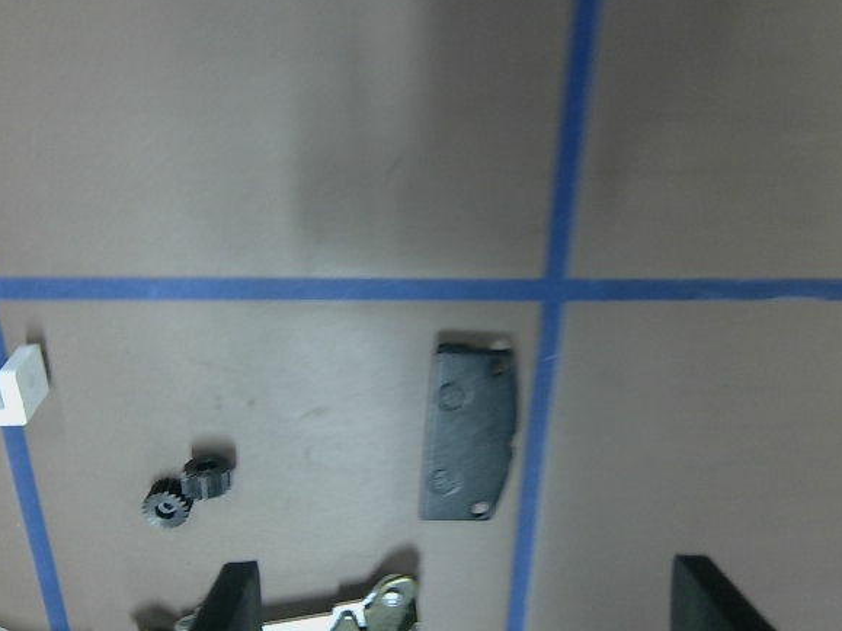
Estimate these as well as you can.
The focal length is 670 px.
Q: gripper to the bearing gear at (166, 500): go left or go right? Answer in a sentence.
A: With respect to the fingers, the bearing gear at (166, 500) is located on the left.
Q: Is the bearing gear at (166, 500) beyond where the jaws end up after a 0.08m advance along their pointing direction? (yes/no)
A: Yes
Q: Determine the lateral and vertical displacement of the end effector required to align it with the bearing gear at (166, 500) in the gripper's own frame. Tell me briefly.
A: Shift 0.126m left and 0.038m down.
